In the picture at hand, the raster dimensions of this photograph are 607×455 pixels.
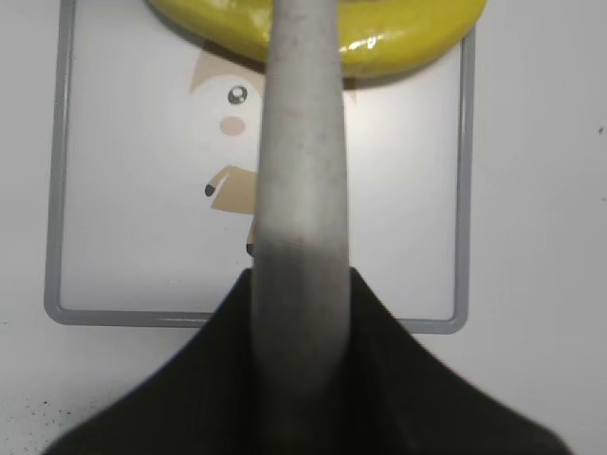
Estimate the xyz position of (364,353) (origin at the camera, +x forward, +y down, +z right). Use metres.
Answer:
(0.082, 0.025, 0.010)

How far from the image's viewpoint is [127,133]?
24.7cm

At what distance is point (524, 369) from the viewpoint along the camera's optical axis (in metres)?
0.25

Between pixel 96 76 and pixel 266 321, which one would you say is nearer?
pixel 266 321

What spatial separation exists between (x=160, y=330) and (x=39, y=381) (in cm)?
6.8

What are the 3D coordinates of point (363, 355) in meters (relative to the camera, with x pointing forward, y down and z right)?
(0.082, 0.026, 0.010)

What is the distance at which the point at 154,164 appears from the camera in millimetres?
246

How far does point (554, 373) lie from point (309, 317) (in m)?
0.22

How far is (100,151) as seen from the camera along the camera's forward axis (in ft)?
0.81

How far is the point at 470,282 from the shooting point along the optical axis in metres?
0.25

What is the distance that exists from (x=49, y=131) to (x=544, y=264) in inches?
10.78

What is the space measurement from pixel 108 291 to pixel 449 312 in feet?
0.58

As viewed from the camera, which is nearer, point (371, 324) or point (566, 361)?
point (371, 324)

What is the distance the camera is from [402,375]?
0.07 metres

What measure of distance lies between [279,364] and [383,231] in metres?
0.17

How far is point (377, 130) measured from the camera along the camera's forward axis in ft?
0.82

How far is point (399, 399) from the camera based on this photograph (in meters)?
0.07

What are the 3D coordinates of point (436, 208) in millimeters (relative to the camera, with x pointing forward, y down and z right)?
(248, -1, 70)

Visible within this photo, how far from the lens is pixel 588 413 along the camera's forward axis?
249 mm

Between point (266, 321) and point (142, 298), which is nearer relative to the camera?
point (266, 321)

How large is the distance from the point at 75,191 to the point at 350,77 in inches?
6.17
